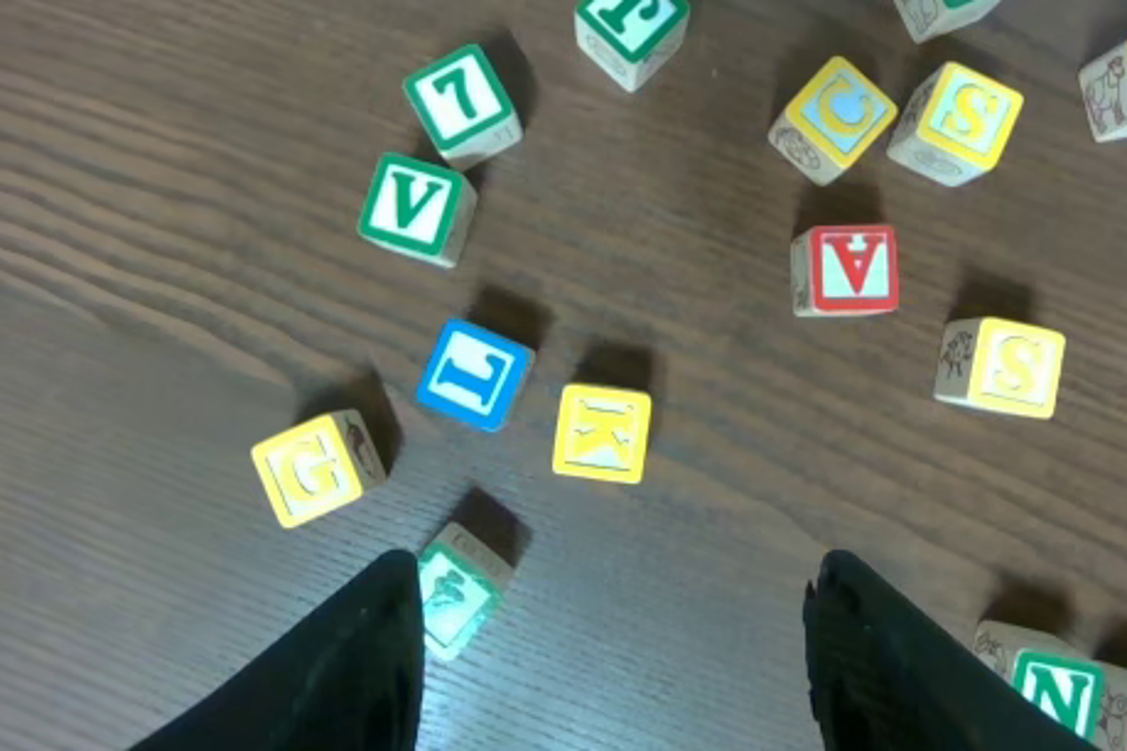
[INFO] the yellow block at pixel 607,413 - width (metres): 0.03
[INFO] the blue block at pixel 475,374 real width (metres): 0.03
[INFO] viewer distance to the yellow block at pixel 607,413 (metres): 0.27
